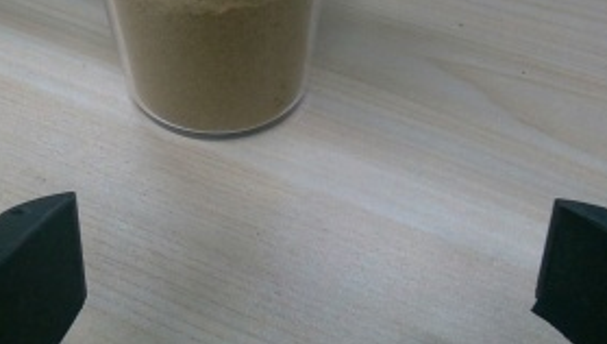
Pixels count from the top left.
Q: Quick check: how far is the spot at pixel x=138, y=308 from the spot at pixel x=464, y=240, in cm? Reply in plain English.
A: Around 8.4 centimeters, point to point.
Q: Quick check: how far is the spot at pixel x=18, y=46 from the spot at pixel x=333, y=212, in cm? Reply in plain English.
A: Around 12.3 centimeters, point to point.
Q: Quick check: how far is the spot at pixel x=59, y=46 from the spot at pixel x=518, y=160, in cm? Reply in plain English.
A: Around 15.5 centimeters, point to point.
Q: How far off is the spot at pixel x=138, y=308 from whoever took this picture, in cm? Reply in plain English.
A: The spot at pixel x=138, y=308 sits about 10.7 centimeters away.
